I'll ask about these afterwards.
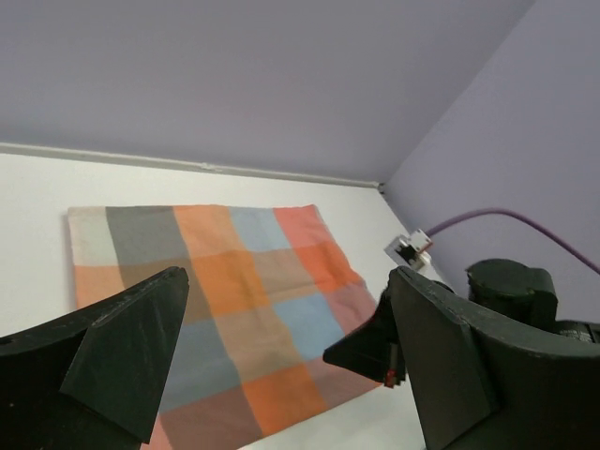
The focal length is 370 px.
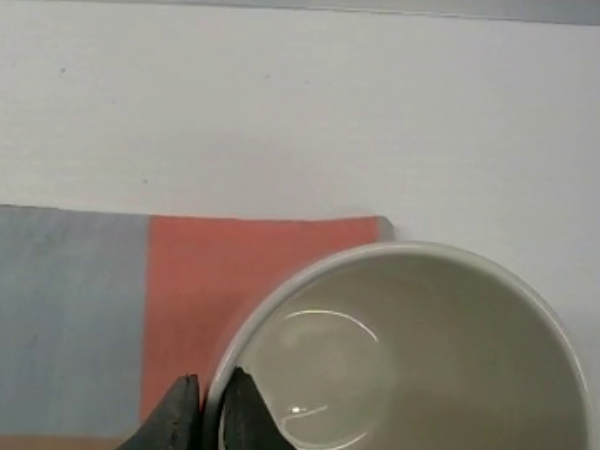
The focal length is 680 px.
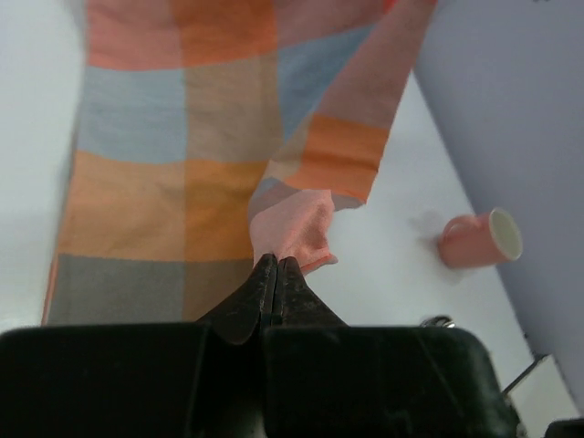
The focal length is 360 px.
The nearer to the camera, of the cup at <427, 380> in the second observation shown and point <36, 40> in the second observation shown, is the cup at <427, 380> in the second observation shown.
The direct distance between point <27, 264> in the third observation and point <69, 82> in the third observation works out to 18.4 cm.
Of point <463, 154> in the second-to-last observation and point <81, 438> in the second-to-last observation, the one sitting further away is point <463, 154> in the second-to-last observation.
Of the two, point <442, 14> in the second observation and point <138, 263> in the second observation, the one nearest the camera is point <138, 263> in the second observation.
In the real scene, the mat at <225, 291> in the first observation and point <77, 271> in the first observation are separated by 19.4 cm, point to point.
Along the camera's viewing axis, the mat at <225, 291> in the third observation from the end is 54.5 cm out.
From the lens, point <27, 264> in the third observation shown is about 27.8 cm away.
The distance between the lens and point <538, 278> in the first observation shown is 31.9 cm.
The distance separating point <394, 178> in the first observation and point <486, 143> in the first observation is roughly 27.1 cm.
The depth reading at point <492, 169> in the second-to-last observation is 32.8 cm.
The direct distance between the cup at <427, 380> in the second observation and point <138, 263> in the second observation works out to 16.0 cm.
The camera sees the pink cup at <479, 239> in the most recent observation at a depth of 52.8 cm.
